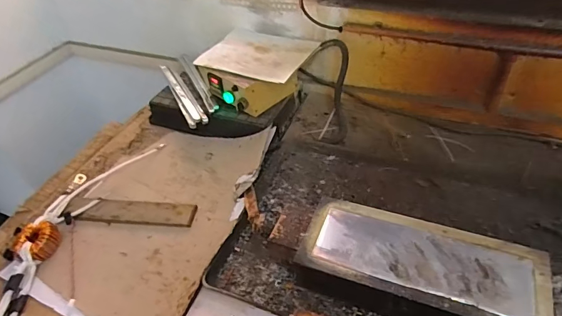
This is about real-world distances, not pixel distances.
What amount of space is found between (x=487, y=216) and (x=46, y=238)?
82.8 centimetres

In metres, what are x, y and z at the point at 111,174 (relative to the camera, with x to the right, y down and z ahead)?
(-0.395, 0.039, 0.919)

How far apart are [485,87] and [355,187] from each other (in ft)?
1.266

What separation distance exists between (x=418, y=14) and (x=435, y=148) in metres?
0.295

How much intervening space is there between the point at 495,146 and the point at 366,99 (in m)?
0.316

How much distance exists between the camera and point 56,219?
80.9 centimetres

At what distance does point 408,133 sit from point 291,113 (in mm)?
296

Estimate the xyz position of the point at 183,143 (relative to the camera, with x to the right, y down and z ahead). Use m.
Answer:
(-0.241, -0.035, 0.981)

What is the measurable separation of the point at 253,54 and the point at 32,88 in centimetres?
86.2

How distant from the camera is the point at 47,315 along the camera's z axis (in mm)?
686

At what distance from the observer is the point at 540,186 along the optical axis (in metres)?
0.755

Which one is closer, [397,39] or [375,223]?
[375,223]

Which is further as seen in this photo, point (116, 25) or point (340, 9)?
point (116, 25)

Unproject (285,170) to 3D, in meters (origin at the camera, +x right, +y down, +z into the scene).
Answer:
(0.009, 0.028, 0.860)

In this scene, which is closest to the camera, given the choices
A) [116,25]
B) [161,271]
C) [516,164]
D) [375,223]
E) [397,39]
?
[375,223]

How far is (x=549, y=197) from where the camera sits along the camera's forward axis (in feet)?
2.420

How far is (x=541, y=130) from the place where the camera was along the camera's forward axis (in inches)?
35.44

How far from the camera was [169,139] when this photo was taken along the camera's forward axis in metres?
1.001

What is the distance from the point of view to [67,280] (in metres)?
0.726

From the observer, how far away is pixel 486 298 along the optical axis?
0.524 m

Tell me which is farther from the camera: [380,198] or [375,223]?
[380,198]

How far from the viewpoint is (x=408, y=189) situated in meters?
0.779

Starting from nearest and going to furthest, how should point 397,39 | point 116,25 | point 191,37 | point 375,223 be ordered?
1. point 375,223
2. point 397,39
3. point 191,37
4. point 116,25
